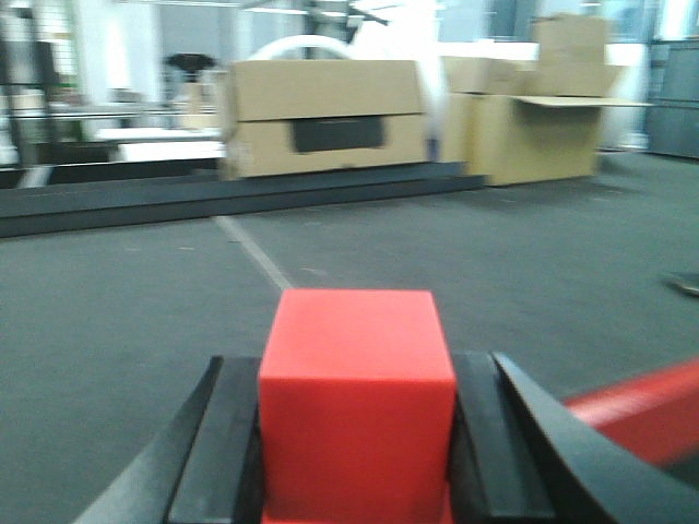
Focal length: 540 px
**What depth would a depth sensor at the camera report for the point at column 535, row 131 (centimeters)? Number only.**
149.1

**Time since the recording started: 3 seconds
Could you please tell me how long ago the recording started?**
3 seconds ago.

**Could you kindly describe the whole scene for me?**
A red block sits between the dark fingers of a gripper, above a dark grey surface with a pale line on it. Cardboard boxes stand further back, in what looks like a bright indoor workspace. Part of a blurry red object also shows at the right edge.

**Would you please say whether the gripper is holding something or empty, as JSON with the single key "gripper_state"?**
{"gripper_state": "holding something"}

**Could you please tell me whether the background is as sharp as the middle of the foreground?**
No, the background looks softer and blurrier than the middle of the foreground.

